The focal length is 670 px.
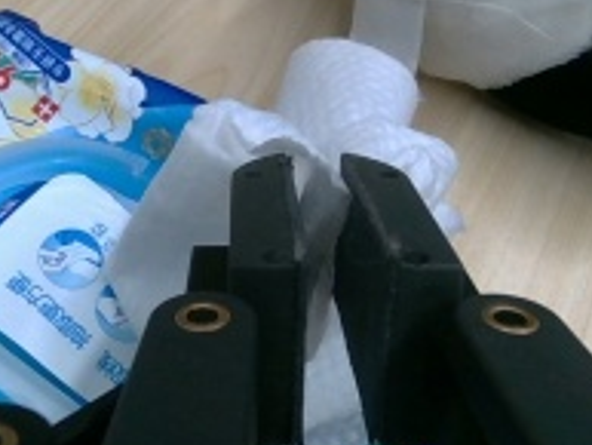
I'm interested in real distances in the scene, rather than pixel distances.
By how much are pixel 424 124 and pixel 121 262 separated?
142 mm

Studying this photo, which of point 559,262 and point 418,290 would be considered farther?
point 559,262

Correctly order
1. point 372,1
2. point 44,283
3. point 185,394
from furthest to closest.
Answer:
point 372,1 → point 44,283 → point 185,394

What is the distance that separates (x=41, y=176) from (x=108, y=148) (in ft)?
0.064

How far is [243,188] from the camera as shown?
9.4 centimetres

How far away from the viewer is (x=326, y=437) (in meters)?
0.127

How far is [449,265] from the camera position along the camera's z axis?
0.078 metres

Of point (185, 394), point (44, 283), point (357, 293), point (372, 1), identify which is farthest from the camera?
point (372, 1)

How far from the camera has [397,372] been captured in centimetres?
8.0

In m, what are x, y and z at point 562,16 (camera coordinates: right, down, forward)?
(0.076, -0.059, 0.189)

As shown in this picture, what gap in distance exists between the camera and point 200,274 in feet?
0.292

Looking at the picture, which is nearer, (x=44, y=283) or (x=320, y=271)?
(x=320, y=271)

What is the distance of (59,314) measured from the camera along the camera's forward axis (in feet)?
0.471

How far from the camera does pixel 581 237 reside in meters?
0.236

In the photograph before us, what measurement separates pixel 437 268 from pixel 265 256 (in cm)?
2.0

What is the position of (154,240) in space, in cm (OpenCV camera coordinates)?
(-2.7, 0.3, 12.4)

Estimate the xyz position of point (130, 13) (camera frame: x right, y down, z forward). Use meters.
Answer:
(-0.065, -0.082, 0.253)

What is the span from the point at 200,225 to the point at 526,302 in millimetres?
57

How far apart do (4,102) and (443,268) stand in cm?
14.0

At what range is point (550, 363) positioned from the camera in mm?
66

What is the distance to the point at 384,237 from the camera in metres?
0.083

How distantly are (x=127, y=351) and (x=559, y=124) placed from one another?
6.38 inches
